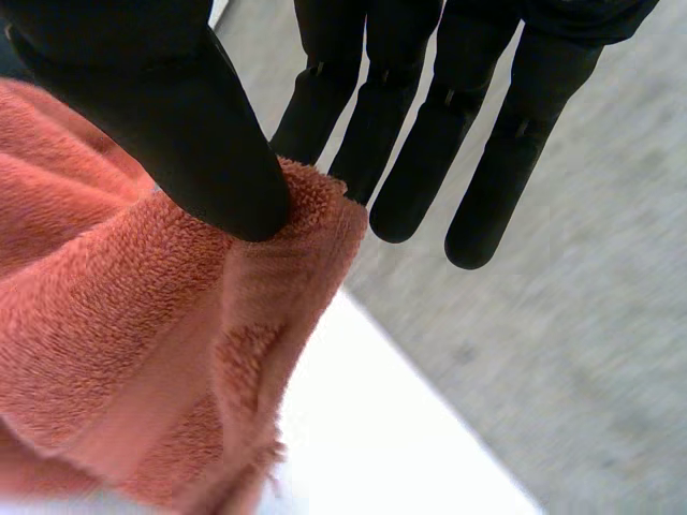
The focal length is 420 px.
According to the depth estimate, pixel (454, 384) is 59 centimetres from the camera.
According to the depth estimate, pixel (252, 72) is 81 centimetres from the camera.
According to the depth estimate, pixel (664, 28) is 48 centimetres from the camera.
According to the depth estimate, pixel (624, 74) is 50 centimetres from the camera.
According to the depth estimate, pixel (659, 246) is 48 centimetres from the camera.
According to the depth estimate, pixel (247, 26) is 83 centimetres from the camera.
